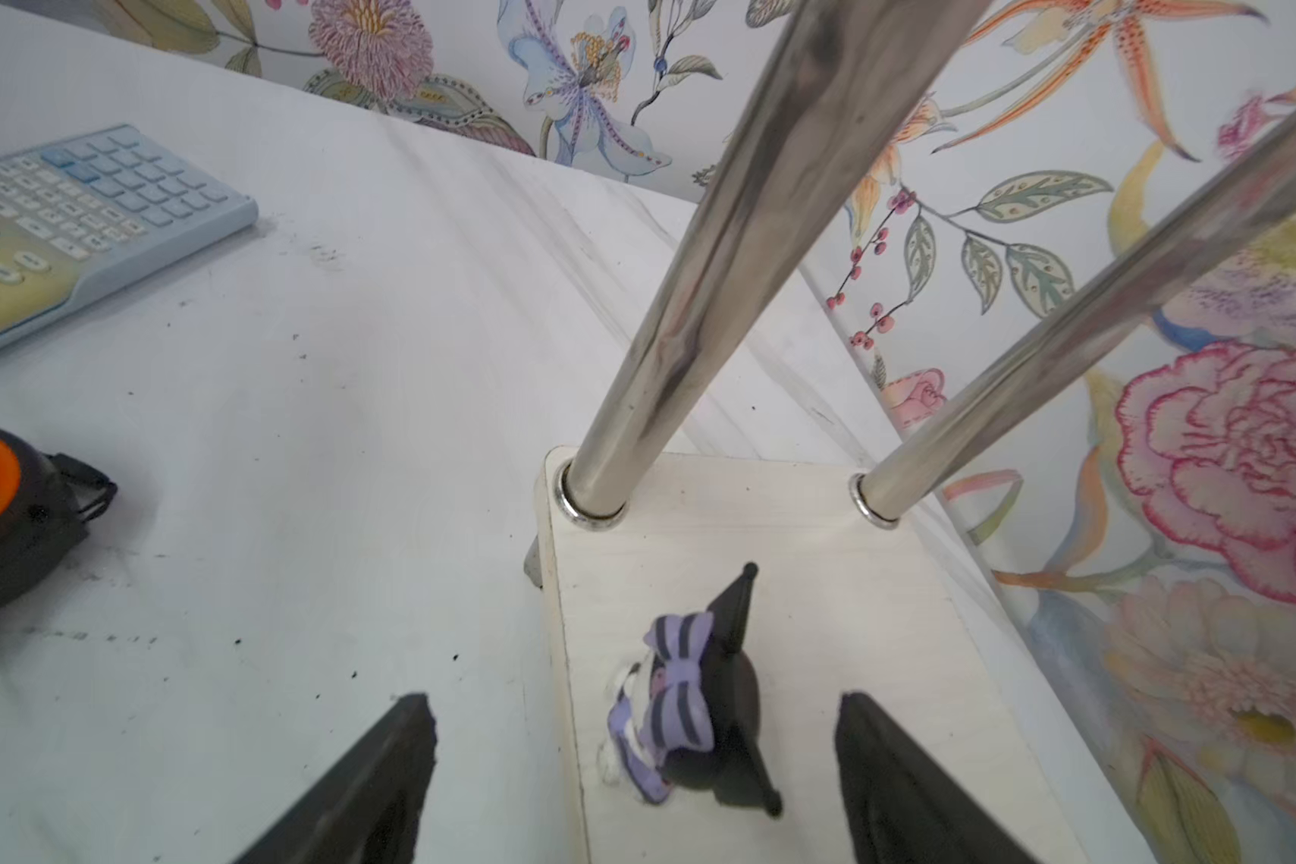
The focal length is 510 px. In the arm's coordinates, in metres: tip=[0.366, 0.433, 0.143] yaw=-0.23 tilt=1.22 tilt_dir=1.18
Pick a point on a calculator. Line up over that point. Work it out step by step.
Calculator: at (50, 225)
Where the gripper would land: (479, 811)
Offset right in the picture ≈ -0.230 m
Offset up in the picture ≈ 0.193 m
Picture right, in the arm's axes = (cos(yaw), sin(yaw)) = (cos(-0.23), sin(-0.23)) = (0.974, -0.228)
Picture up, in the arm's axes = (-sin(yaw), cos(yaw)) = (0.228, 0.974)
Move = offset right * picture right + offset up * picture up = -0.230 * (0.974, -0.228) + 0.193 * (0.228, 0.974) = (-0.180, 0.240) m
Goal = tip + move = (0.366, 0.433) + (-0.180, 0.240) = (0.186, 0.673) m
Length of the move = sqrt((-0.180)^2 + 0.240^2) = 0.300 m
Lined up to begin with (within 0.02 m)? 0.300 >= 0.02, so no
